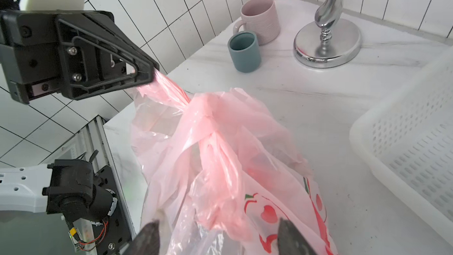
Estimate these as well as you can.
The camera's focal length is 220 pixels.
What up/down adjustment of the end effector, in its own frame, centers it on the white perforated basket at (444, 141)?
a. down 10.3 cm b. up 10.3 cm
a
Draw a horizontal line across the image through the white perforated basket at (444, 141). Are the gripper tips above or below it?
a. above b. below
b
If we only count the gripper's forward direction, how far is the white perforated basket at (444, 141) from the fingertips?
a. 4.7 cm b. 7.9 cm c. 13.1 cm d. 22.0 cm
d
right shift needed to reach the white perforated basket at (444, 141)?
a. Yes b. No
a
